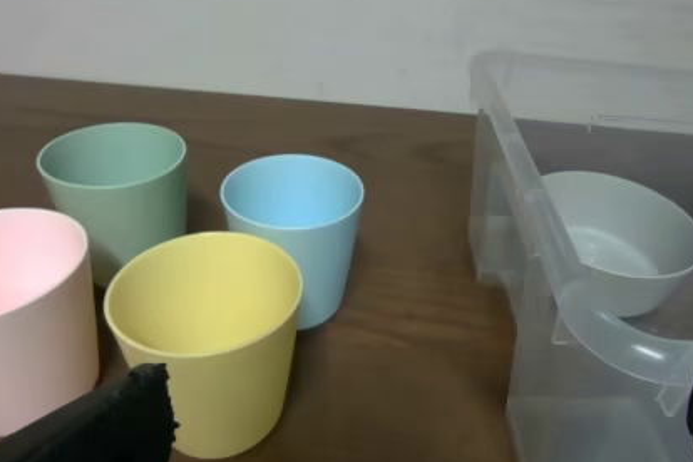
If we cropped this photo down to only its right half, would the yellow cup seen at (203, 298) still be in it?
no
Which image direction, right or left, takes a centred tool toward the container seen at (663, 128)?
right
